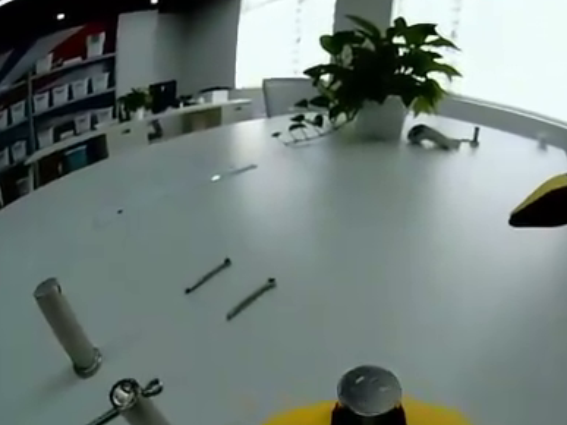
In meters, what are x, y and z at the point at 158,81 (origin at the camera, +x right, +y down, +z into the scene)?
(-2.330, -2.370, 4.924)

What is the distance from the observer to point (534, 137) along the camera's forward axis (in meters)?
1.655

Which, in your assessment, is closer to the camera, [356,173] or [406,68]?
[356,173]

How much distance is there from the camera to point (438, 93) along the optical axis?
29.84 inches

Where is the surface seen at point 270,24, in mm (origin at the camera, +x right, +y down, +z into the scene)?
(-323, -2422, 3491)

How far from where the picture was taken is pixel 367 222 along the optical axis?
332mm

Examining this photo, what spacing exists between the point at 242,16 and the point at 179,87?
2165 millimetres

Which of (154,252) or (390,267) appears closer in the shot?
(390,267)

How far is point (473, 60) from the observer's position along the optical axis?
187.9 centimetres

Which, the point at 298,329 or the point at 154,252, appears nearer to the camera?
the point at 298,329

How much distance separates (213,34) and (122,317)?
5302 millimetres

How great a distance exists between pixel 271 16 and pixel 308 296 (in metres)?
4.145

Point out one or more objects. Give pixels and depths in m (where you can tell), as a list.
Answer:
- plain pin (68,326)
- upright metal pin (368,405): 0.075 m

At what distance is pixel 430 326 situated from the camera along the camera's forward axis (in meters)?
0.181

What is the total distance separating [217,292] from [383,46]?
2.551ft

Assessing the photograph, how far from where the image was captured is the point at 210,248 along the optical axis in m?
0.299

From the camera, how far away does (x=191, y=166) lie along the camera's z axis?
2.016 ft

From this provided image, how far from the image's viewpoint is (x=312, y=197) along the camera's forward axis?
408mm
